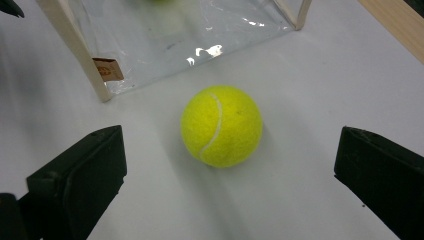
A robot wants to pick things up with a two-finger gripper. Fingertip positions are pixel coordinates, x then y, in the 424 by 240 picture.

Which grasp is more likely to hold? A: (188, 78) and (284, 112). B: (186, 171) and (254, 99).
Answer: B

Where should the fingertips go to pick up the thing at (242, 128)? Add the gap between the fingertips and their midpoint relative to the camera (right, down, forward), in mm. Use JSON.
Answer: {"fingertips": [[169, 117], [271, 141]], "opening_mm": 85, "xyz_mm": [7, 7, 176]}

